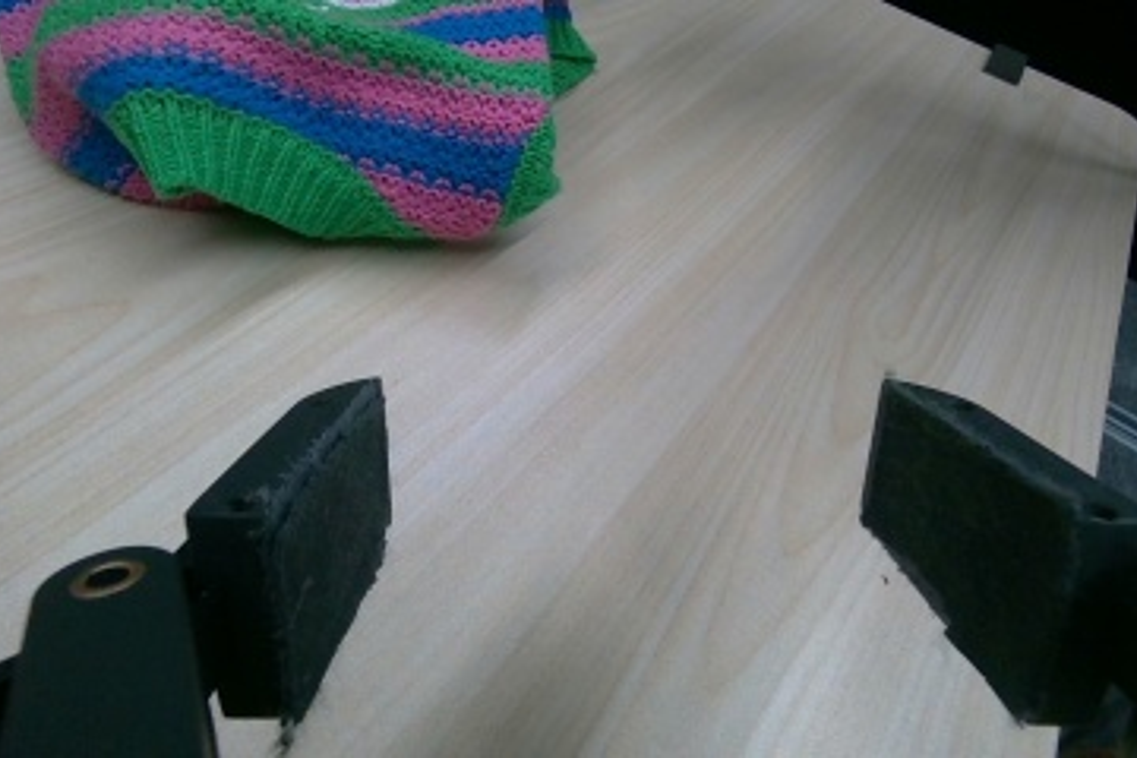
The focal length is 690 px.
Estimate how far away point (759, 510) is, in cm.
17.2
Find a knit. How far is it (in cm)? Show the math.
Location: (311, 121)
Endpoints: (26, 120), (551, 120)
Apparent size = 551 - 26 = 525 px
True size ~ 14.8 cm
Depth = focal length * true size / apparent size = 690 * 14.8 / 525 = 19.5 cm
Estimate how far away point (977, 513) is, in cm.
7.8
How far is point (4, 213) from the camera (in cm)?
18.4
